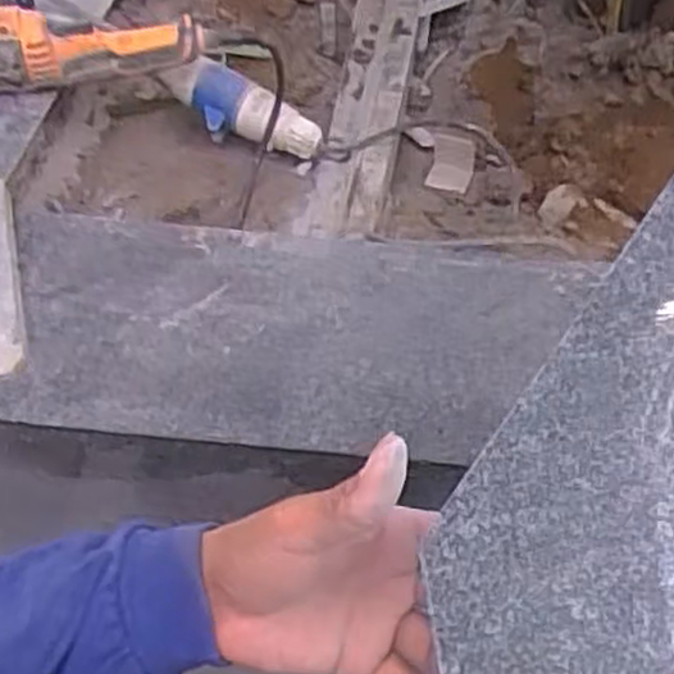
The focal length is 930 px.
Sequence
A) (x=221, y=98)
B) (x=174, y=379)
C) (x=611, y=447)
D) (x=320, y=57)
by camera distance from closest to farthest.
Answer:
1. (x=611, y=447)
2. (x=174, y=379)
3. (x=221, y=98)
4. (x=320, y=57)

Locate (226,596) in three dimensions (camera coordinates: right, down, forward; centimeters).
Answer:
(-5.2, 12.1, 42.9)

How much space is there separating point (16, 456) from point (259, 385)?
0.583 ft

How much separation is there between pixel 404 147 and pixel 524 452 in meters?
0.666

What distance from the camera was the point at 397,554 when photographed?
0.442m

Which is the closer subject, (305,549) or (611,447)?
(611,447)

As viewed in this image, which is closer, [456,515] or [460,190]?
[456,515]

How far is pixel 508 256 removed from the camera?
736mm

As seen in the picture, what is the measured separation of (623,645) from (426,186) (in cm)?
70.1

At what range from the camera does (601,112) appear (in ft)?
3.293

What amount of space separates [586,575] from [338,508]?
0.107m

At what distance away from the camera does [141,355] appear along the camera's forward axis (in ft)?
2.228

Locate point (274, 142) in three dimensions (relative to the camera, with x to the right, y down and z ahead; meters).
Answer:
(-0.058, -0.186, 0.947)

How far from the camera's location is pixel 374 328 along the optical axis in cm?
68.6

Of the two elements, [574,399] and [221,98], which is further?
[221,98]

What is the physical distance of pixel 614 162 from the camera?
990 mm

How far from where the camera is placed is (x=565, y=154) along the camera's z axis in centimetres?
98.5

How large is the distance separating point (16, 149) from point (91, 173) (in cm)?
11.8

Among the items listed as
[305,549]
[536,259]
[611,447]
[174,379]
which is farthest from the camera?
[536,259]

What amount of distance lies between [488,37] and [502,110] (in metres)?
0.087

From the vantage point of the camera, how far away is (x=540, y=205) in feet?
3.099

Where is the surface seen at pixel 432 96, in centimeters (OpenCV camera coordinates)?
(10.7, -26.1, 105.7)

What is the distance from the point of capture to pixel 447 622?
1.161 feet
